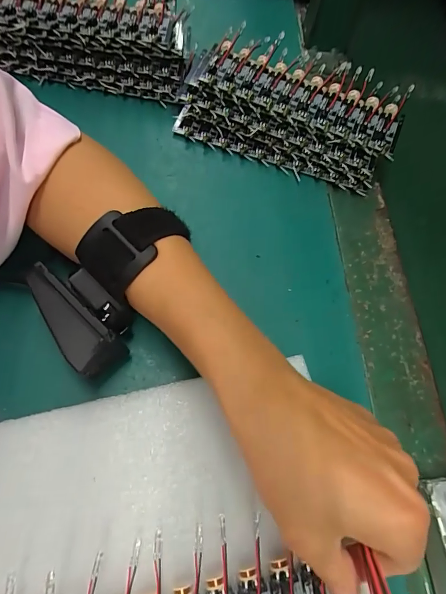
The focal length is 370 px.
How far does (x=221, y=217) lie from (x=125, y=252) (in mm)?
120

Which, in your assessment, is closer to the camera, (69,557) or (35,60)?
(69,557)

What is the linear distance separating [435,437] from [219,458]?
0.138 metres

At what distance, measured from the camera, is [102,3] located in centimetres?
29.8

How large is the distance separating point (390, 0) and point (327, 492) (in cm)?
43.5

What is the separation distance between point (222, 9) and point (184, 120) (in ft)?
0.831

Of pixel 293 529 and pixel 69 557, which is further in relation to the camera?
pixel 69 557

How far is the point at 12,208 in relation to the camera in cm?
19.6

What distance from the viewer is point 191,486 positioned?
0.192 metres

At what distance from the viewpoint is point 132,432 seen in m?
0.200

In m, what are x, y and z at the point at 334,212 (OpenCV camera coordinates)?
(0.088, -0.067, 0.288)

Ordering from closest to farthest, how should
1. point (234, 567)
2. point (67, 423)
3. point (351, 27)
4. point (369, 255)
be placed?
point (234, 567) → point (67, 423) → point (369, 255) → point (351, 27)

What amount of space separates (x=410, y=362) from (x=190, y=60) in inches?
11.89

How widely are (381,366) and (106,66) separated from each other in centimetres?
31.5

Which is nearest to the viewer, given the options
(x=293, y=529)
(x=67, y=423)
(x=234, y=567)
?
(x=293, y=529)

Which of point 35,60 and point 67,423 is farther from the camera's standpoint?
point 35,60

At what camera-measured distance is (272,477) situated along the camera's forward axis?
0.146m

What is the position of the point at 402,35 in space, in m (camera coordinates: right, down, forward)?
(0.195, -0.284, 0.397)

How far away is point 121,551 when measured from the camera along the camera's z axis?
0.580 ft

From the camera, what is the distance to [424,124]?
415 mm

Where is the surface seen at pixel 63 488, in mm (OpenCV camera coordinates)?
(-81, 98, 187)

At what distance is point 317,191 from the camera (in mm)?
295

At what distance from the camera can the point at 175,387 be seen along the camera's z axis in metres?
0.213
